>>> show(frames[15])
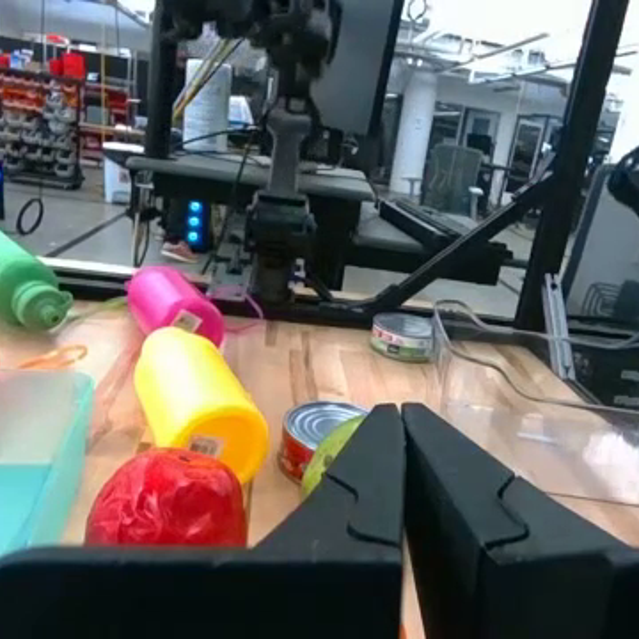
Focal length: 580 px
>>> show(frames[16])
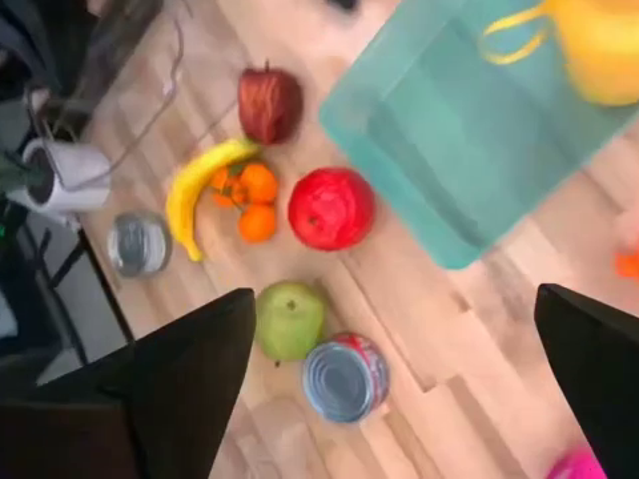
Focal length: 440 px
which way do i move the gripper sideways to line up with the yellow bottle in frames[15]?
left

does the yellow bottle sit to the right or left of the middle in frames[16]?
right

